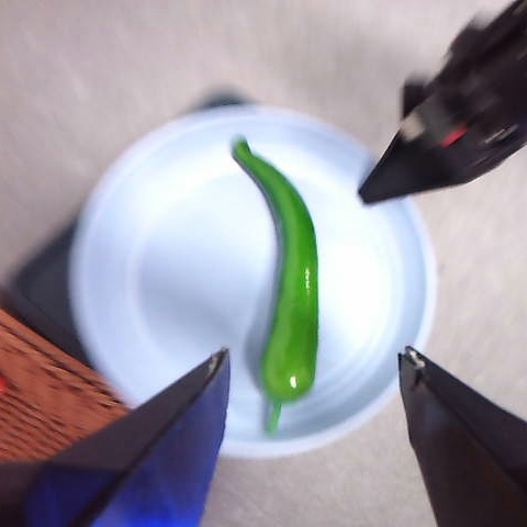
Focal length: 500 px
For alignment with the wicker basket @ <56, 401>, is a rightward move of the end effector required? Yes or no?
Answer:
No.
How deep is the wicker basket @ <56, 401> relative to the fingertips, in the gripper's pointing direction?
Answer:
Close to 6.4in.
